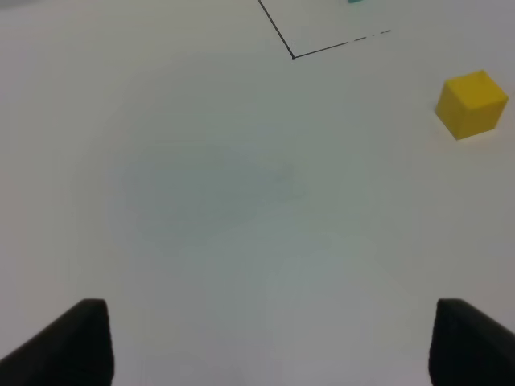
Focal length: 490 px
Please report the left/right offset of the yellow cube from the gripper. No need to be exact.
Answer:
Right by 18 centimetres
Distance the end effector must still advance to draw level with the yellow cube? No need to be exact.
Answer:
Approx. 31 centimetres
